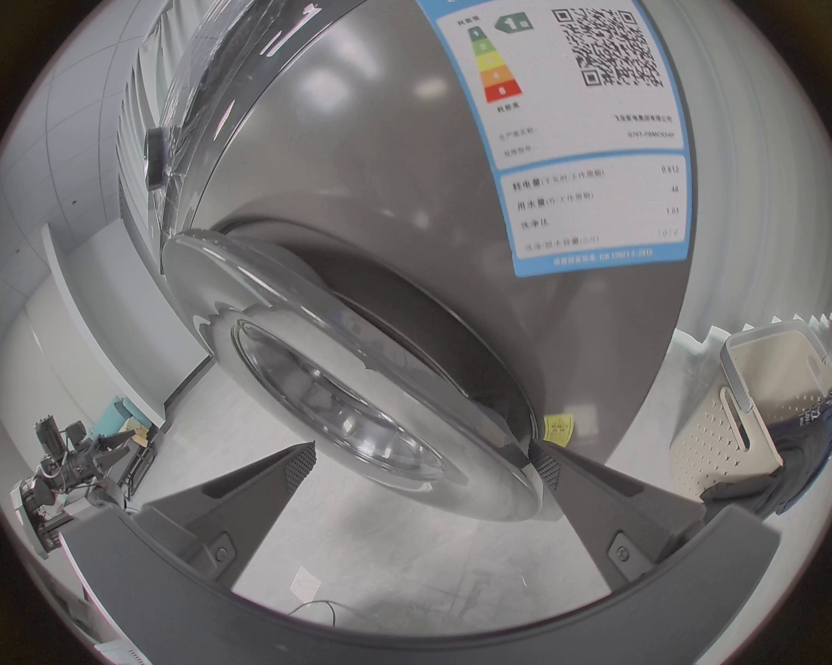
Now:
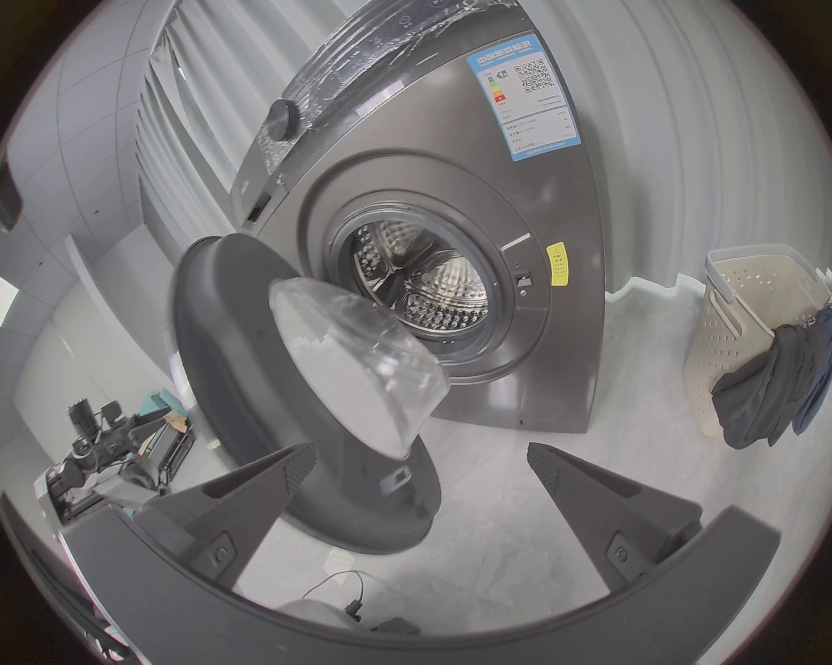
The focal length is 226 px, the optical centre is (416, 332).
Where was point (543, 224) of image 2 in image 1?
[548, 388]
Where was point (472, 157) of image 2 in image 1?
[416, 250]
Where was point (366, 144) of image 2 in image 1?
[236, 202]
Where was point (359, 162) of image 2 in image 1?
[238, 228]
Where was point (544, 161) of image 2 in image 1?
[593, 285]
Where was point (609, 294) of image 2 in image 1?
hidden
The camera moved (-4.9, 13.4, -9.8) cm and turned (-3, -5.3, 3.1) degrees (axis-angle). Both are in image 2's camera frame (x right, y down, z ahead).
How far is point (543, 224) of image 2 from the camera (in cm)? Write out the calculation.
In image 1: (548, 388)
Lens distortion: too large to triangulate
Depth by eye ≈ 20.4 cm
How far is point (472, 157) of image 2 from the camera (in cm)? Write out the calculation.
In image 1: (416, 250)
Lens distortion: too large to triangulate
Depth by eye ≈ 18.6 cm
